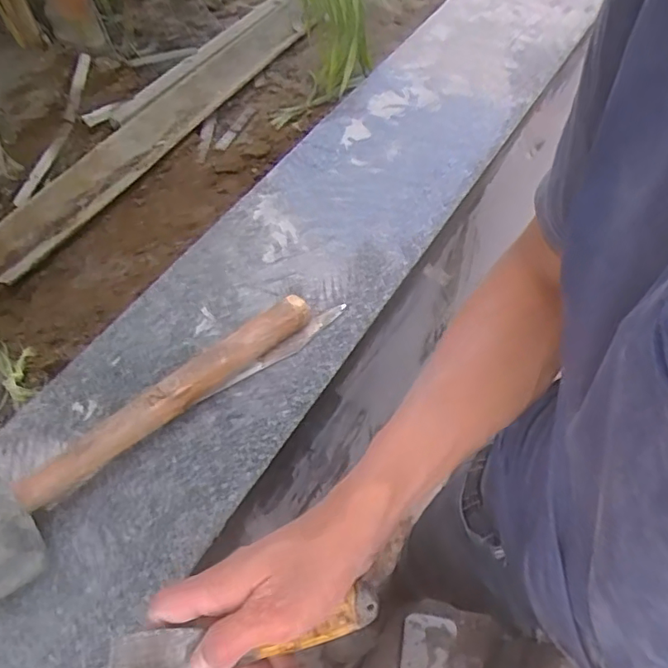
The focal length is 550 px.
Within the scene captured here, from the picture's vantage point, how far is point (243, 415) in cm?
46.9

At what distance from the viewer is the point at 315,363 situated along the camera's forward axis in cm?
49.6

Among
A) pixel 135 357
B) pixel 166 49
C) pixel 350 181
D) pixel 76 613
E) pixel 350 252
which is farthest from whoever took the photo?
pixel 166 49

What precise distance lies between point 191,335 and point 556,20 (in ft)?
2.388

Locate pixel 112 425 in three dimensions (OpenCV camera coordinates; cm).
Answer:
(-17.1, 7.1, 42.6)

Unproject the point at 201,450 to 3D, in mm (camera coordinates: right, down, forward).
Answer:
(-109, 96, 452)

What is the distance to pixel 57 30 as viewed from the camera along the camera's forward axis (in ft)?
2.714

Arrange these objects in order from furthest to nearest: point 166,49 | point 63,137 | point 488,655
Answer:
point 488,655
point 166,49
point 63,137

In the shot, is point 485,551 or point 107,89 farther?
point 107,89

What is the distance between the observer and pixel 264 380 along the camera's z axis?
48.8cm

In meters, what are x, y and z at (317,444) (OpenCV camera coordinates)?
(-0.017, 0.111, 0.545)

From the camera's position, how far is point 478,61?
30.49 inches

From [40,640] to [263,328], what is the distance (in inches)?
11.11

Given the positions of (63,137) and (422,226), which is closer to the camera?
(422,226)

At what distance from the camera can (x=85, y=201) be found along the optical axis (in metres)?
0.765

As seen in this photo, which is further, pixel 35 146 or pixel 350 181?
pixel 35 146

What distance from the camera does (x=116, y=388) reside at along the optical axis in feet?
1.597

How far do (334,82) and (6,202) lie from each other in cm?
47.8

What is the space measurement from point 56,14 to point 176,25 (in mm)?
191

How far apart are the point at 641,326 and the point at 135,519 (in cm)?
38.2

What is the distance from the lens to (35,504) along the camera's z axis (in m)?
0.397

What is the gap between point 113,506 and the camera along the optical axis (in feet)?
1.400
